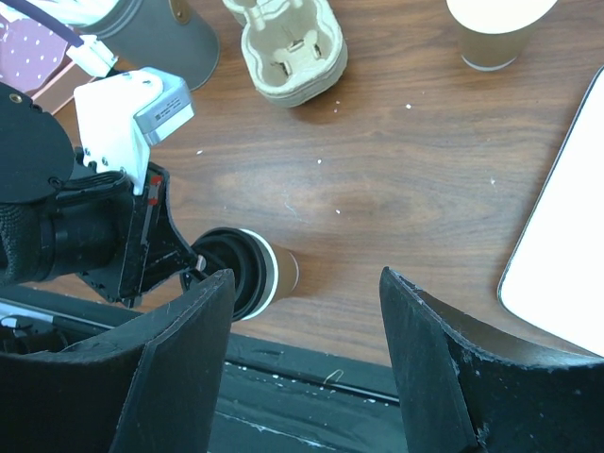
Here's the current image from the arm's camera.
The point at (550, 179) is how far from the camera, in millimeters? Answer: Depth: 332 mm.
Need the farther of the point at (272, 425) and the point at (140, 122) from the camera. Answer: The point at (272, 425).
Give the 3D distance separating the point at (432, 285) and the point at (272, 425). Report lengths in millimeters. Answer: Approximately 245 mm.
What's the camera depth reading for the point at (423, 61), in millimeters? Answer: 411 mm, roughly.
